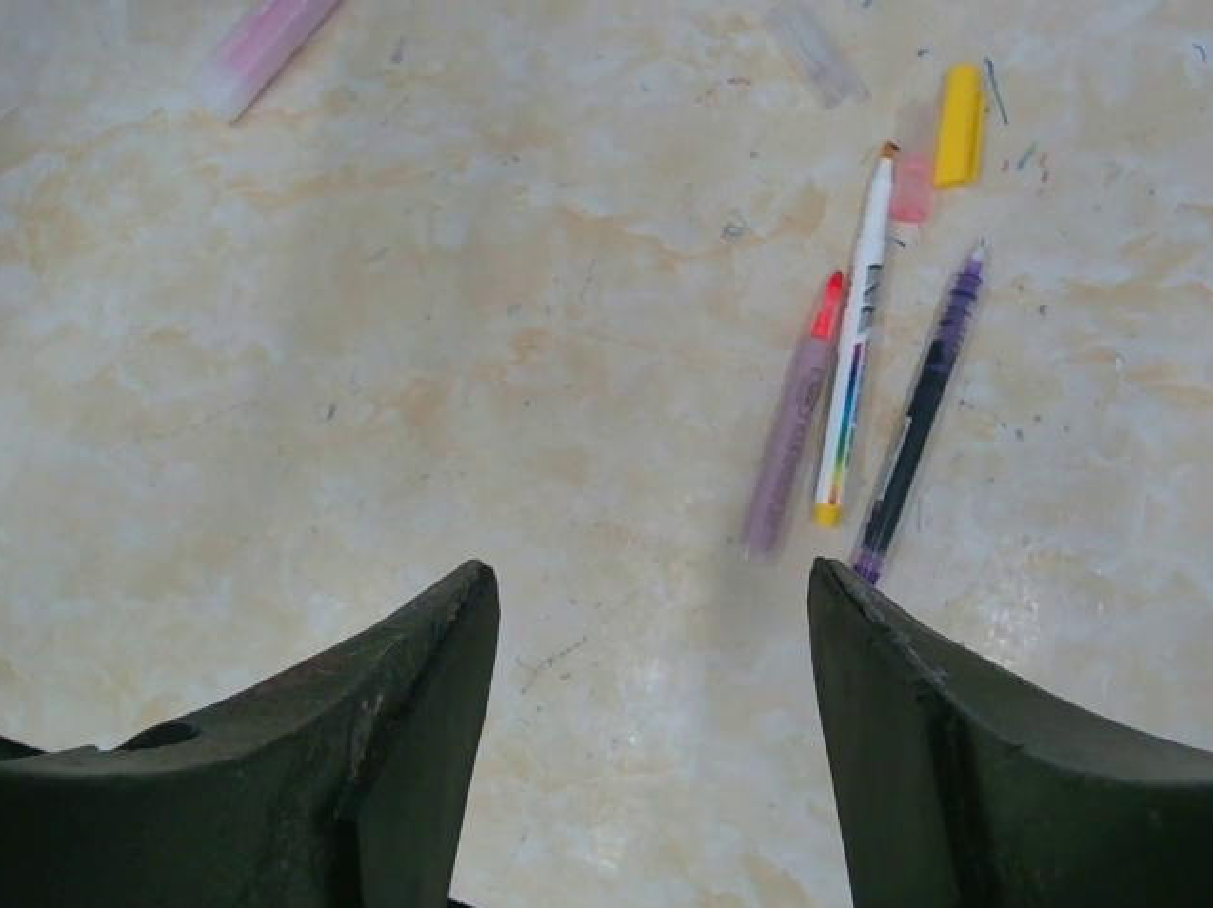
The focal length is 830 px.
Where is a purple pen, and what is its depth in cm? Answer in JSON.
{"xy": [817, 351], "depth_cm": 28.0}
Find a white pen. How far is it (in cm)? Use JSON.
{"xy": [873, 229], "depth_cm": 28.1}
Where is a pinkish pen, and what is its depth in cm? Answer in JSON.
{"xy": [273, 46], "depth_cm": 33.3}
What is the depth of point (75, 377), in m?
0.342
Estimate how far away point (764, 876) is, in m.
0.285
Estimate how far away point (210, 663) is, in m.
0.325
